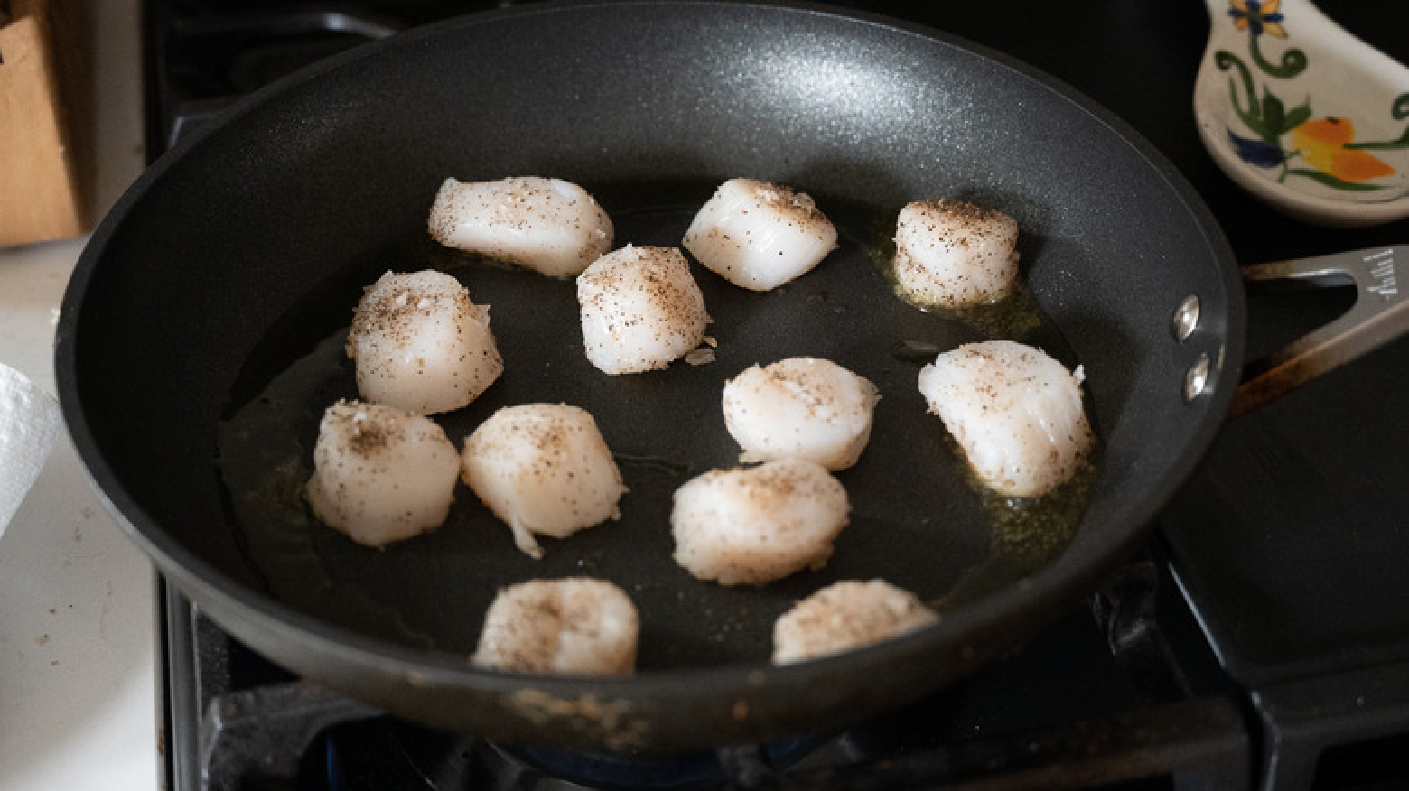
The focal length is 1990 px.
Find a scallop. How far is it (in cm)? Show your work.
Position in the image: (522, 223)
Endpoints: (430, 208), (613, 235)
Size in the image = √((613 - 430)² + (235 - 208)²) = 185 px
Real size ≈ 4.6 cm
Distance = focal length × real size / size in the image = 1990 × 4.6 / 185 = 49.5 cm
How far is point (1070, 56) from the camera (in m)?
0.599
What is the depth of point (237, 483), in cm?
44.7
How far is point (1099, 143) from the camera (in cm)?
47.8
